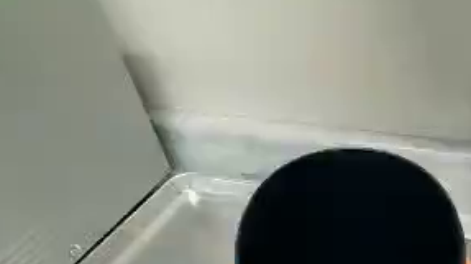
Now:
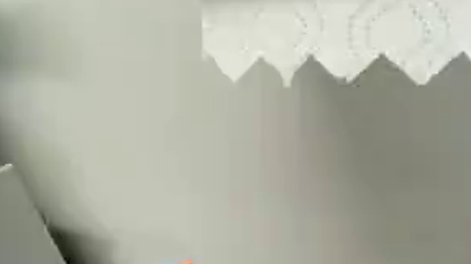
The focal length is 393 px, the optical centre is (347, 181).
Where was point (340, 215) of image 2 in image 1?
[384, 14]
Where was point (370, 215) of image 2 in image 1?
[413, 11]
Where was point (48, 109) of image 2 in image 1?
out of view
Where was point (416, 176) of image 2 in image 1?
out of view
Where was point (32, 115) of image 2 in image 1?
out of view
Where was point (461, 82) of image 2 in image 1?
out of view
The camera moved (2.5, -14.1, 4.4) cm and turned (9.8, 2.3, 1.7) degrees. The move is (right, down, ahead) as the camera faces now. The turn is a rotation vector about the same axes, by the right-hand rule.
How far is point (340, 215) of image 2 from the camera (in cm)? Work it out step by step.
Same point in image 1: (384, 14)
Lens distortion: small
With the camera's turn undone = (384, 14) rotated by (-9.8, -2.3, -1.7) degrees = (363, 88)
Disparity in y = 88 − 215 = -127 px
Pixels from centre = 88 − 181 = -93 px
Depth = (focal length × move down − pixels from centre × move ahead) / disparity = (393 × (-14.1) − (-93) × 4.4) / (-127) = (-5541.3 − (-409.2)) / (-127) = -5132.1 / (-127) = 40.4 cm
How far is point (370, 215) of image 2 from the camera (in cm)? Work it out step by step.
Same point in image 1: (413, 11)
Lens distortion: small
With the camera's turn undone = (413, 11) rotated by (-9.8, -2.3, -1.7) degrees = (390, 85)
Disparity in y = 85 − 215 = -130 px
Pixels from centre = 85 − 181 = -96 px
Depth = (focal length × move down − pixels from centre × move ahead) / disparity = (393 × (-14.1) − (-96) × 4.4) / (-130) = (-5541.3 − (-422.4)) / (-130) = -5118.9 / (-130) = 39.4 cm
